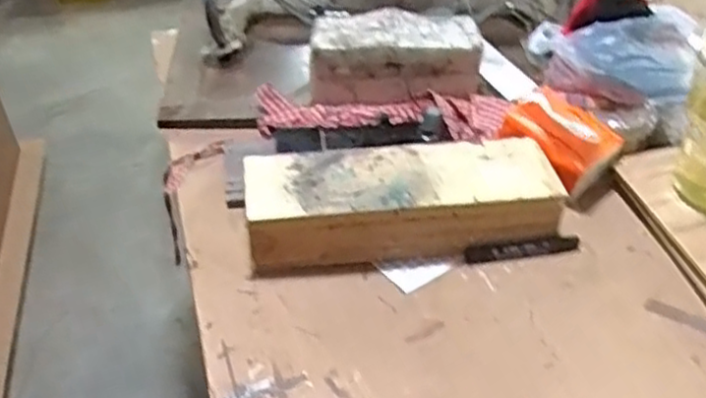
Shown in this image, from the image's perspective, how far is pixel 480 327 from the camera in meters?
0.731

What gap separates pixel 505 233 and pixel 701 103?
0.828 ft

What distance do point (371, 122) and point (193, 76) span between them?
1.005 ft

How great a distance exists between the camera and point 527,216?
2.554ft

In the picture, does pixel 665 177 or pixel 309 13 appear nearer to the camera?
pixel 665 177

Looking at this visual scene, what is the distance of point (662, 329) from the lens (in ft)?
2.358

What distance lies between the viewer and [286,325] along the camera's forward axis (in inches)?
28.40

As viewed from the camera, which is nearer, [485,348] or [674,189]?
[485,348]

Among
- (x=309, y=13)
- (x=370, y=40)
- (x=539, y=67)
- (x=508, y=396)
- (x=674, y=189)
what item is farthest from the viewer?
(x=309, y=13)

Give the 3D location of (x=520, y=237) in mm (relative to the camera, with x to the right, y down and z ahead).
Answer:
(186, 43, 796)

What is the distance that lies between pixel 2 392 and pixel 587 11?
5.486 feet

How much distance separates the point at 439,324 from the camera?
0.732 meters

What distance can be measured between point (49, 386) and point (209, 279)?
1.271 metres

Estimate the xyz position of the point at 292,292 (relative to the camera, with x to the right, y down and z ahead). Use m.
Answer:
(-0.064, 0.098, 0.757)

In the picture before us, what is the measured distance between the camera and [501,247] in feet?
2.615

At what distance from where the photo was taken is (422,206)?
75.5 centimetres

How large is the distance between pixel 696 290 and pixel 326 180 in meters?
0.403

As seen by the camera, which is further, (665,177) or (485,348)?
(665,177)

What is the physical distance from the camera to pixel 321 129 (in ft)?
3.116

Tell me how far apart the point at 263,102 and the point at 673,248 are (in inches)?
22.19

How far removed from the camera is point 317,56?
0.956m

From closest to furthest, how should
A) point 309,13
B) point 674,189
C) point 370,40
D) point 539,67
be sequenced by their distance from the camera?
point 674,189, point 370,40, point 539,67, point 309,13

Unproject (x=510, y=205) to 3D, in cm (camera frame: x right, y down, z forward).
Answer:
(16.9, 0.7, 76.7)
